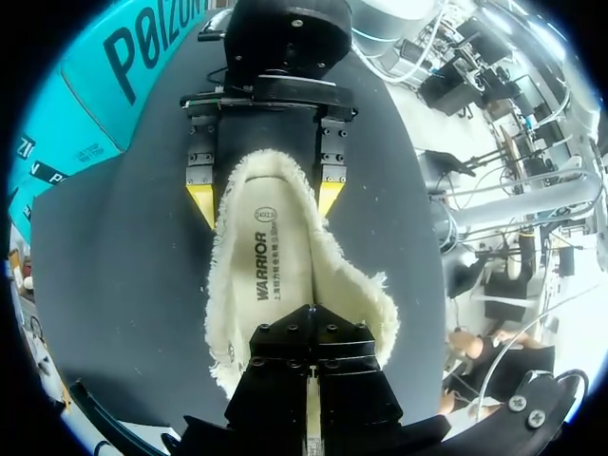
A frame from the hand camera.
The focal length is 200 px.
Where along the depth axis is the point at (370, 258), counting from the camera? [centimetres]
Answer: 20.0 cm
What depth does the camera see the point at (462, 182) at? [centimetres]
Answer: 94.4 cm
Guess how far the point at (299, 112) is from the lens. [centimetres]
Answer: 19.9 cm
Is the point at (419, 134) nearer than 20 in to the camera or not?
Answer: no
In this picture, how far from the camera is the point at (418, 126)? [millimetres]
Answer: 1330 mm
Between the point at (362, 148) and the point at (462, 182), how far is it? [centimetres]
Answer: 114.8 cm
